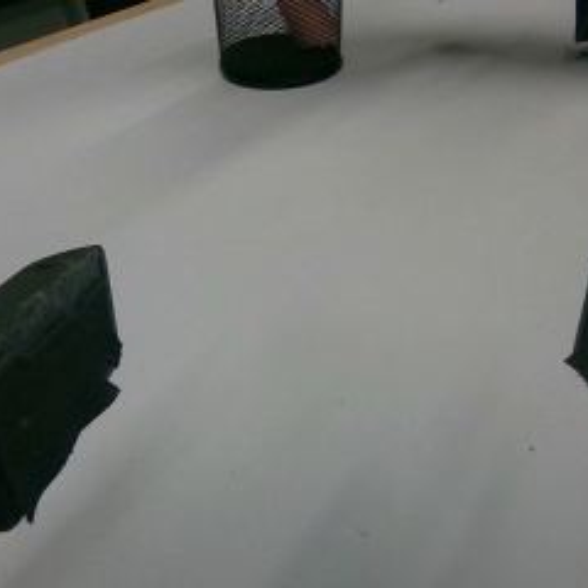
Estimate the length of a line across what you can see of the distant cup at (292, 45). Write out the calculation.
Physical span ~ 7.9 cm
Opposite edges: (219, 45), (339, 45)
Span in pixels = 339 - 219 = 120 px
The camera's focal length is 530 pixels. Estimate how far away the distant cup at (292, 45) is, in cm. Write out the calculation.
Distance = focal length * physical span / span in pixels = 530 * 7.9 / 120 = 34.9 cm
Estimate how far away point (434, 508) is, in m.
0.137
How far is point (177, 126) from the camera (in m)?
0.308
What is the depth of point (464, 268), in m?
0.206
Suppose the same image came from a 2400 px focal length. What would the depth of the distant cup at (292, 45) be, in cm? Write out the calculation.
Distance = focal length * physical span / span in pixels = 2400 * 7.9 / 120 = 158.0 cm
